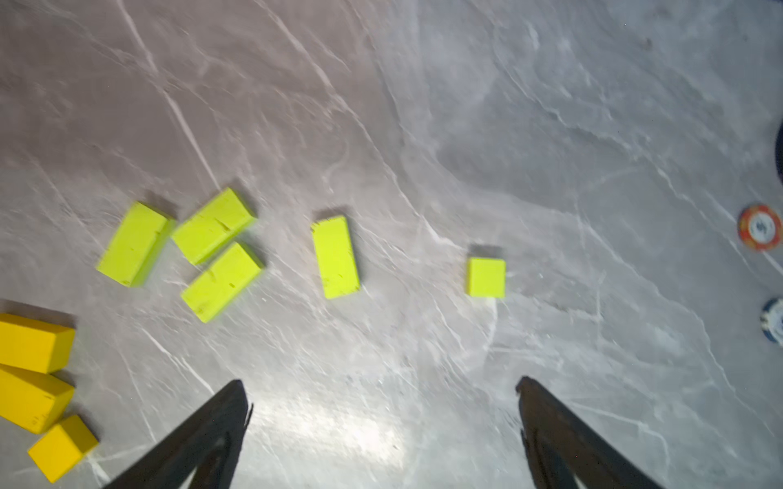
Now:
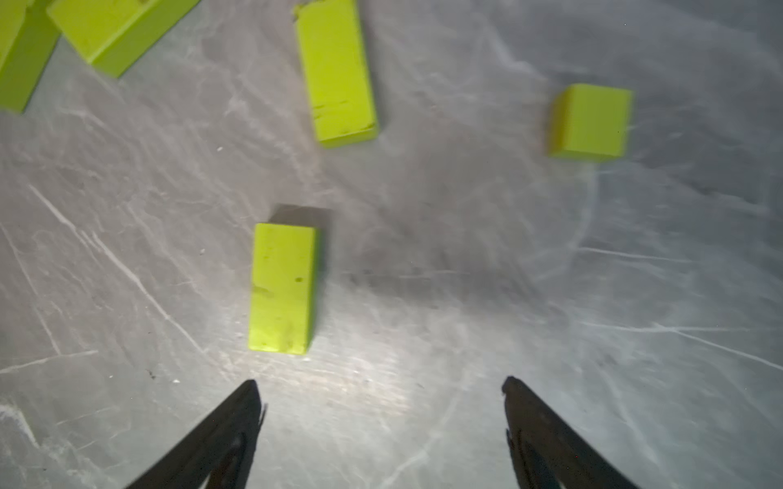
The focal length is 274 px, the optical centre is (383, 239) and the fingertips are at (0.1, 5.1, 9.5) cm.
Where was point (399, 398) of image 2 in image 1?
[381, 457]
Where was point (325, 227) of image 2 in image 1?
[330, 346]
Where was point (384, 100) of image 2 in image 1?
[364, 265]
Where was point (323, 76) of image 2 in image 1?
[327, 260]
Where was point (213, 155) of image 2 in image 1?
[260, 303]
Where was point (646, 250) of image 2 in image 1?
[532, 347]
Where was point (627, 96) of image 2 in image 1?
[503, 263]
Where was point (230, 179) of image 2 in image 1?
[270, 318]
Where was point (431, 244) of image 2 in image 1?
[397, 351]
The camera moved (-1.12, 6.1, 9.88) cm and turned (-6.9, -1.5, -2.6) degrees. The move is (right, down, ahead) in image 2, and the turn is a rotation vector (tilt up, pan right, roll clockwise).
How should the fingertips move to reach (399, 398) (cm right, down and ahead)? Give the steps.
Same point in image 1: (381, 457)
Lens distortion: small
Corrected for the turn = (381, 457) rotated by (6.9, 1.5, 2.6) degrees = (380, 407)
Shift in x = 380 - 399 = -19 px
Pixels from centre = 380 - 383 = -3 px
Depth = (focal length · move right - pixels from centre · move ahead) / shift = (274 · (-1.12) - (-3) · 9.88) / (-19) = (-306.88 - (-29.64)) / (-19) = -277.24 / (-19) = 14.6 cm
Right of the camera ≈ 0.9 cm
Down from the camera ≈ 7.9 cm
Offset = (right, down, depth) - fingertips = (0.9, 7.9, 14.6) - (0.1, 5.1, 9.5) = (0.8, 2.8, 5.1) cm
Between the fingers? no
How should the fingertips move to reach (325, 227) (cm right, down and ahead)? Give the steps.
Same point in image 1: (330, 346)
Lens distortion: small, but non-square pixels can throw off triangulation
Depth by eye ≈ 15.0 cm
Right of the camera = (x - centre x) · depth / focal length = (325 - 383) · 15.0 / 274 = -3.2 cm
Down from the camera = (y - centre y) · depth / focal length = (227 - 239) · 15.0 / 274 = -0.7 cm
Offset = (right, down, depth) - fingertips = (-3.2, -0.7, 15.0) - (0.1, 5.1, 9.5) = (-3.3, -5.8, 5.5) cm
Between the fingers? no
